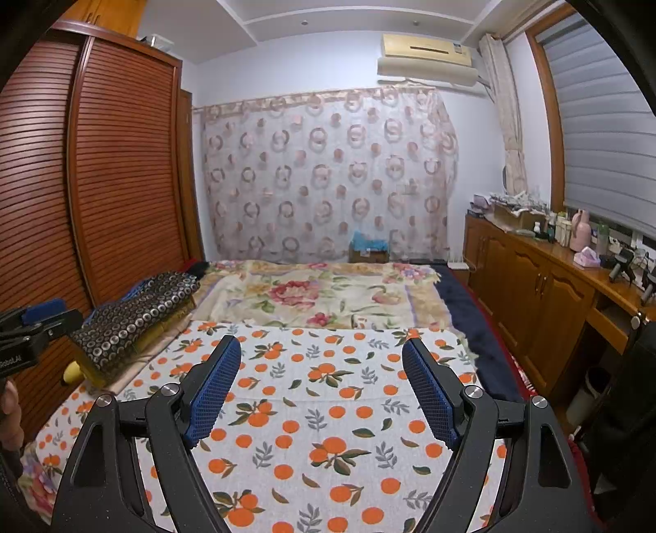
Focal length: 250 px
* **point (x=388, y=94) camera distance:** 5 feet
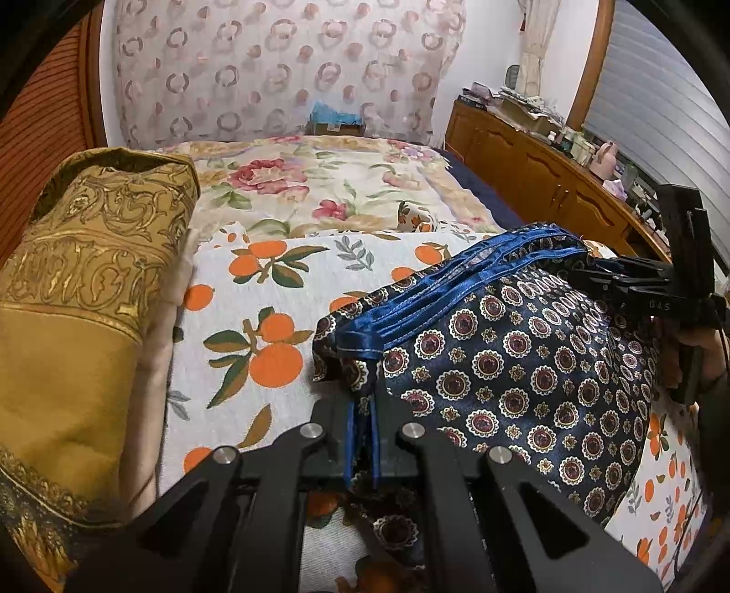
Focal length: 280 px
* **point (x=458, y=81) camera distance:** 5 feet
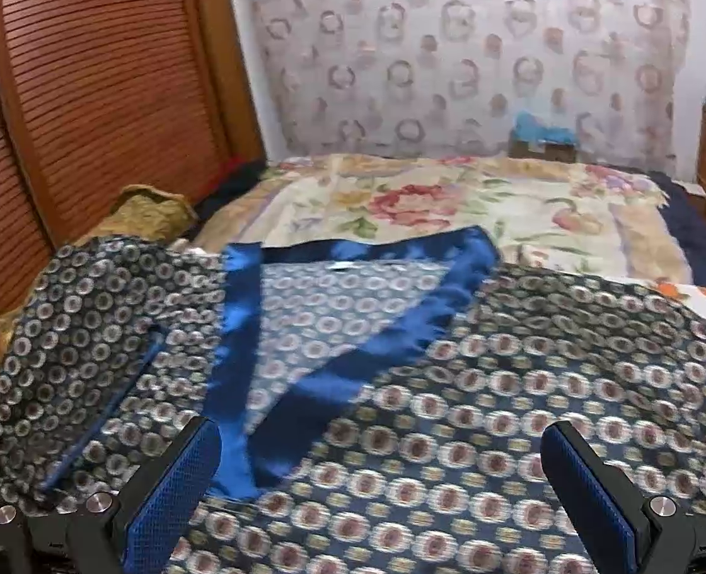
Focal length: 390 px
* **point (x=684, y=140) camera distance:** 4 feet
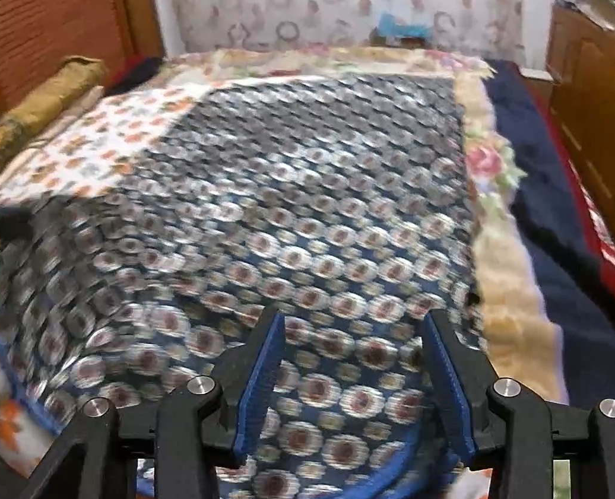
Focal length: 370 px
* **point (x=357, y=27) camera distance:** 6 feet
